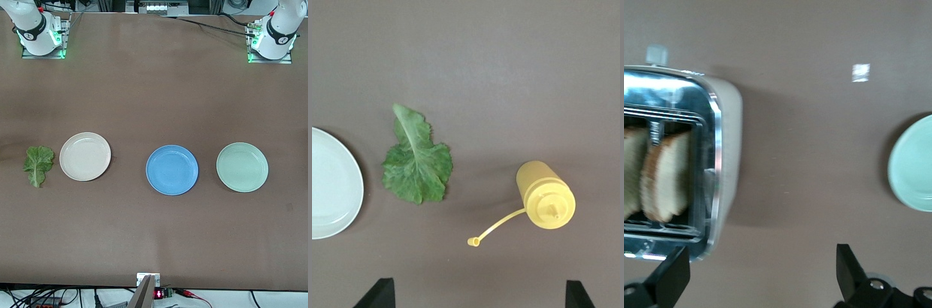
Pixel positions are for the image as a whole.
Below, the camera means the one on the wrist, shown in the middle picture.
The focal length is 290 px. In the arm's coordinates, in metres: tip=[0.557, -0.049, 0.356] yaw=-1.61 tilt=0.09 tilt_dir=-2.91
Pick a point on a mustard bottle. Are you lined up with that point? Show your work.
Mustard bottle: pixel (546, 195)
Going straight down, the gripper lands at: (489, 174)
Error right in the image ≈ 0.072 m
Error up in the image ≈ 0.004 m
Image right, in the arm's axes = (cos(yaw), sin(yaw)) = (cos(-1.61), sin(-1.61)) = (-0.039, -0.999)
Image up, in the arm's axes = (-sin(yaw), cos(yaw)) = (0.999, -0.039)
Move = error right × image right + error up × image up = 0.072 × (-0.039, -0.999) + 0.004 × (0.999, -0.039) = (0.001, -0.072) m
Target = tip + move = (0.557, -0.049) + (0.001, -0.072) = (0.558, -0.121) m
Distance to move = √(0.001² + (-0.072)²) = 0.072 m
Lined up (within 0.02 m)? 0.072 ≥ 0.02, so no
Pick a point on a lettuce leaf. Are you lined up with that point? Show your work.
Lettuce leaf: pixel (416, 160)
Going straight down, the gripper lands at: (489, 174)
Error right in the image ≈ -0.121 m
Error up in the image ≈ 0.030 m
Image right, in the arm's axes = (cos(yaw), sin(yaw)) = (cos(-1.61), sin(-1.61)) = (-0.039, -0.999)
Image up, in the arm's axes = (-sin(yaw), cos(yaw)) = (0.999, -0.039)
Move = error right × image right + error up × image up = -0.121 × (-0.039, -0.999) + 0.030 × (0.999, -0.039) = (0.035, 0.120) m
Target = tip + move = (0.557, -0.049) + (0.035, 0.120) = (0.592, 0.071) m
Distance to move = √(0.035² + 0.120²) = 0.125 m
Lined up (within 0.02 m)? 0.125 ≥ 0.02, so no
